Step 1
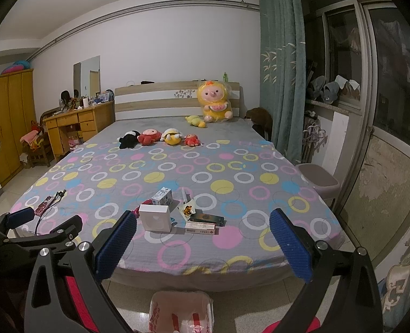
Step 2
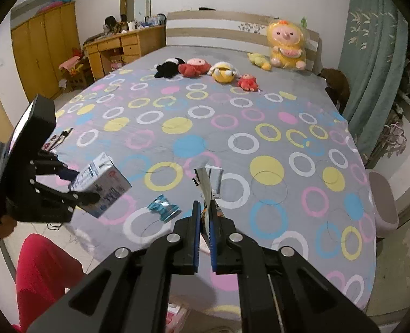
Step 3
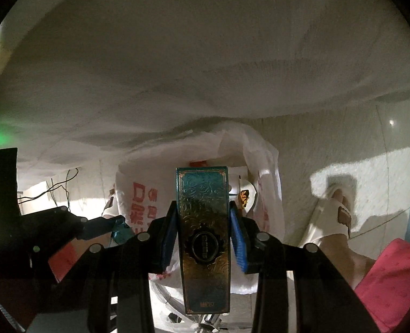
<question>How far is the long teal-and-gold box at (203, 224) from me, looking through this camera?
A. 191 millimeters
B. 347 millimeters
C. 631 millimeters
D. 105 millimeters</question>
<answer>D</answer>
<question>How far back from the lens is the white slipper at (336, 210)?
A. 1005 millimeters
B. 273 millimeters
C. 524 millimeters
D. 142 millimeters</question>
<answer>B</answer>
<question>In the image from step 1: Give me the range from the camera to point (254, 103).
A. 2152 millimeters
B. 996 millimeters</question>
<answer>A</answer>
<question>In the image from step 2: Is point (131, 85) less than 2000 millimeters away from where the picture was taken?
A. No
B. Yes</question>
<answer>B</answer>
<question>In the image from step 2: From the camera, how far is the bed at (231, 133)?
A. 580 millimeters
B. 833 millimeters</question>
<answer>A</answer>
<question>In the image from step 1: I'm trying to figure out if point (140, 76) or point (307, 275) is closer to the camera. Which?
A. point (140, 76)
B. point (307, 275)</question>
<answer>B</answer>
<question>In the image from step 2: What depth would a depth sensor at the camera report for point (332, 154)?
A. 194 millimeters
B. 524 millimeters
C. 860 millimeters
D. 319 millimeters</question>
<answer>B</answer>
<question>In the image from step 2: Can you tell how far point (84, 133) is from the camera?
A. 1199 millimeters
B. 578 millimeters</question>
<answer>B</answer>
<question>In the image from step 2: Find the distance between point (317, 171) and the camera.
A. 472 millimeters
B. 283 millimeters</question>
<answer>A</answer>
